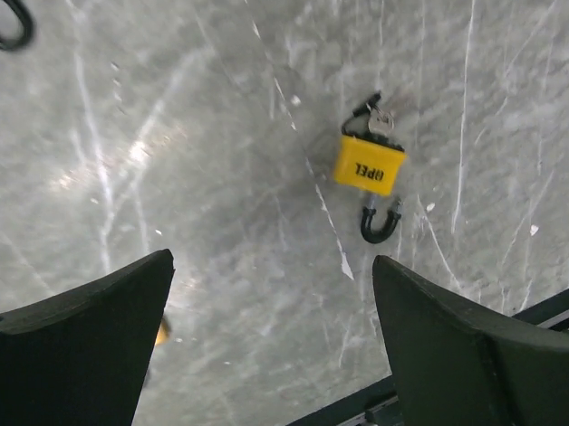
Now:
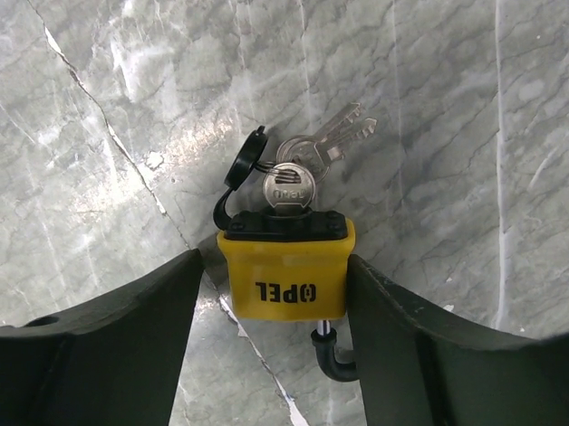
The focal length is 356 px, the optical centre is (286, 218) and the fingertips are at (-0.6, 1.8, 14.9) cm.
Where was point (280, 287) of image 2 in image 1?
[367, 168]
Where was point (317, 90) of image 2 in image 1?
[382, 78]
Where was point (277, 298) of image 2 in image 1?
[364, 174]
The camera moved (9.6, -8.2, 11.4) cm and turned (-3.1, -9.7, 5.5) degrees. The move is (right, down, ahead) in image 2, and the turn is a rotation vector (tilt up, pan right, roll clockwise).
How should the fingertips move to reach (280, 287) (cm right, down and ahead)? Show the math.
In image 1: (367, 168)
Lens distortion: small
Without the rotation = (367, 168) rotated by (3.1, 9.7, -5.5) degrees = (428, 134)
Shift in y = 134 - 287 = -153 px
Pixels from centre = 134 - 218 = -84 px
Depth = (focal length × move down - pixels from centre × move ahead) / shift = (356 × (-8.2) - (-84) × 11.4) / (-153) = (-2919.2 - (-957.6)) / (-153) = -1961.6 / (-153) = 12.8 cm
Right of the camera = (x - centre x) × depth / focal length = (280 - 286) × 12.8 / 356 = -0.2 cm
Down from the camera = (y - centre y) × depth / focal length = (287 - 218) × 12.8 / 356 = 2.5 cm
Offset = (right, down, depth) - fingertips = (-0.2, 2.5, 12.8) - (-0.6, 1.8, 14.9) = (0.4, 0.7, -2.1) cm
Between the fingers? maybe
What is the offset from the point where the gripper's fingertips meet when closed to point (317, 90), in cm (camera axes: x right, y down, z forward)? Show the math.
In image 1: (382, 78)
Lens distortion: small
Without the rotation = (382, 78) rotated by (3.1, 9.7, -5.5) degrees = (437, 33)
Shift in x = 437 - 317 = 120 px
Pixels from centre = 437 - 286 = 151 px
Depth = (focal length × move right - pixels from centre × move ahead) / shift = (356 × 9.6 - 151 × 11.4) / 120 = (3417.6 - 1721.4) / 120 = 1696.2 / 120 = 14.1 cm
Right of the camera = (x - centre x) × depth / focal length = (317 - 286) × 14.1 / 356 = 1.2 cm
Down from the camera = (y - centre y) × depth / focal length = (90 - 218) × 14.1 / 356 = -5.1 cm
Offset = (right, down, depth) - fingertips = (1.2, -5.1, 14.1) - (-0.6, 1.8, 14.9) = (1.8, -6.9, -0.8) cm
Between the fingers? no
